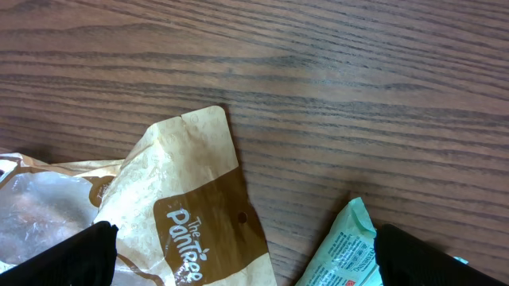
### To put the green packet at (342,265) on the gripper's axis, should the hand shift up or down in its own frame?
In the gripper's own frame, pointing straight at the green packet at (342,265) requires the gripper to move down.

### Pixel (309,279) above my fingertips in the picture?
No.

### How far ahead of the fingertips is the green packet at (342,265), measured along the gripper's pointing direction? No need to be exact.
That'd be 0.04 metres.

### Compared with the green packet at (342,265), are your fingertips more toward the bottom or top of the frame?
The fingertips are nearer the top of the frame than the green packet at (342,265).

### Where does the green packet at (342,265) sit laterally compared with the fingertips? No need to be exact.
0.06 metres right to line up with the green packet at (342,265).

